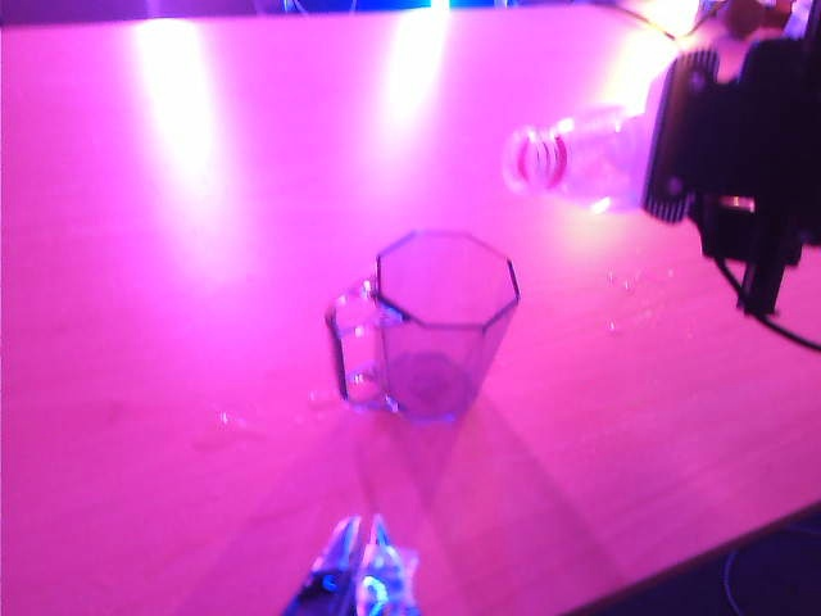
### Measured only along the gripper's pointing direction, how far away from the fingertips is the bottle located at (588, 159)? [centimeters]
23.8

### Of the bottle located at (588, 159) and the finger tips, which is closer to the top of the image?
the bottle located at (588, 159)

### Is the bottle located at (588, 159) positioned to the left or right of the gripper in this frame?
right

